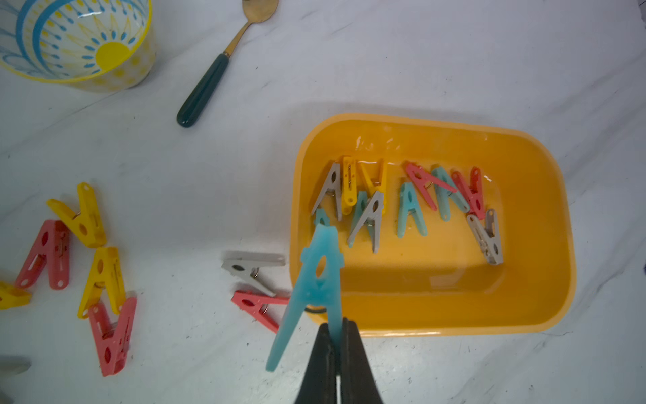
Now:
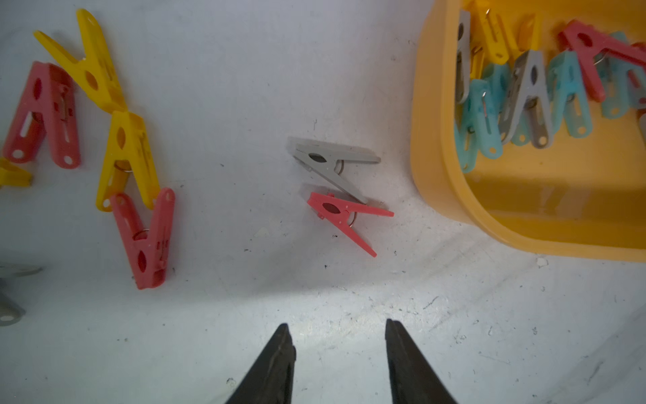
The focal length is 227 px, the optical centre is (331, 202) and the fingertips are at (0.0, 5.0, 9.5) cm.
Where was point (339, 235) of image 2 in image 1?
[256, 320]
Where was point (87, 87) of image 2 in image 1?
[79, 234]
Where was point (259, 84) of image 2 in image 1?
[201, 218]
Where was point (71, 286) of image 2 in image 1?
[51, 379]
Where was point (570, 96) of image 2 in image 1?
[411, 210]
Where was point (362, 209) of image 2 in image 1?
[271, 301]
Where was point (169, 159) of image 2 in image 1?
[134, 274]
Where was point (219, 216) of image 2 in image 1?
[169, 313]
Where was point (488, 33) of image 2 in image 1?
[346, 183]
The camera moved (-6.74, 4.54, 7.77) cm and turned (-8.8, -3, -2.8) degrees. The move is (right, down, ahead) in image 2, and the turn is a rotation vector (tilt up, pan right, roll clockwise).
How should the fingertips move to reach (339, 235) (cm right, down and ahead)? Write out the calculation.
In image 1: (256, 320)
Lens distortion: small
Corrected for the turn = (256, 320) rotated by (8.8, 3, 2.8) degrees = (269, 274)
Disparity in x = 269 - 339 = -70 px
Pixels from centre = 269 - 331 = -62 px
Depth = (focal length * move right - pixels from centre * move ahead) / disparity = (227 * (-6.74) - (-62) * 7.77) / (-70) = (-1529.98 - (-481.74)) / (-70) = -1048.24 / (-70) = 15.0 cm
Right of the camera = (x - centre x) * depth / focal length = (339 - 331) * 15.0 / 227 = 0.5 cm
Down from the camera = (y - centre y) * depth / focal length = (235 - 202) * 15.0 / 227 = 2.2 cm
Offset = (right, down, depth) - fingertips = (0.5, 2.2, 15.0) - (0.0, 5.0, 9.5) = (0.5, -2.8, 5.5) cm
Would closing now pinch that exact spot? no
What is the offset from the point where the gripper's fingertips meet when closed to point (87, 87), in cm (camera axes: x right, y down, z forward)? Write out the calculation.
In image 1: (79, 234)
Lens distortion: small, but non-square pixels can throw off triangulation
Depth by eye ~ 12.7 cm
Right of the camera ~ -13.7 cm
Down from the camera ~ -6.1 cm
Offset = (right, down, depth) - fingertips = (-13.7, -6.1, 12.7) - (0.0, 5.0, 9.5) = (-13.7, -11.1, 3.2) cm
Would closing now pinch that exact spot? no
